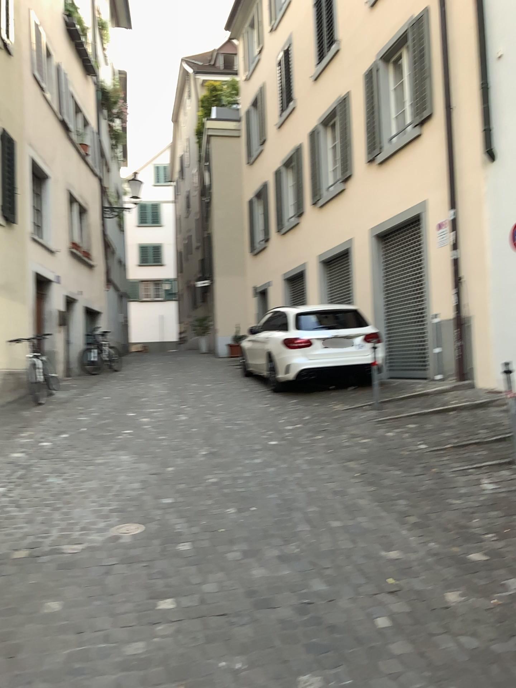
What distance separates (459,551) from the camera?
10.3 feet

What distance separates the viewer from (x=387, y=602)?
8.56ft

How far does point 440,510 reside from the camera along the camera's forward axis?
375 centimetres

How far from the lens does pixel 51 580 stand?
2.85m

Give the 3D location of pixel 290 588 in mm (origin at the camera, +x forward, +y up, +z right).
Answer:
(2740, -1174, 148)

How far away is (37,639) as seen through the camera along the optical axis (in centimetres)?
236

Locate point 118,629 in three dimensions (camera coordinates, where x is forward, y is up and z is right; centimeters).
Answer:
(243, -121, -60)

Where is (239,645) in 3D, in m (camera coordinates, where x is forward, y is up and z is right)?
(2.30, -1.21, -0.08)

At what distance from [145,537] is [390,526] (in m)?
1.46

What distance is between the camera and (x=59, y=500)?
4.00m

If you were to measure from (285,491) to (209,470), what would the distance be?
2.63 ft

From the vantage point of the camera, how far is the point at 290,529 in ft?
11.4

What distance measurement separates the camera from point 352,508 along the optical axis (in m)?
3.82

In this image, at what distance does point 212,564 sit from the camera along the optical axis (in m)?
3.01
